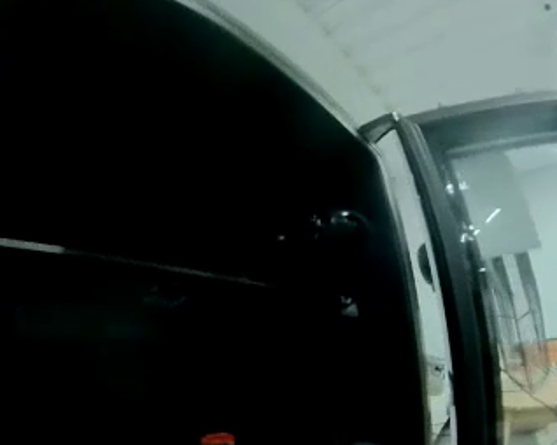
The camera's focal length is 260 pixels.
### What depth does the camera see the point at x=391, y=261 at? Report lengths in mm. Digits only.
243

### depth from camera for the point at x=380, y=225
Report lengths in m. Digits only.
0.262

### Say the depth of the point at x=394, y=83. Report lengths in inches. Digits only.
87.7

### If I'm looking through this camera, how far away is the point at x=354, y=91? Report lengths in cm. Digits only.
208.8

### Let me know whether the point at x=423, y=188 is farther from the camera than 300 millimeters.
No.

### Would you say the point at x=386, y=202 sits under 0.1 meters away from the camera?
No.

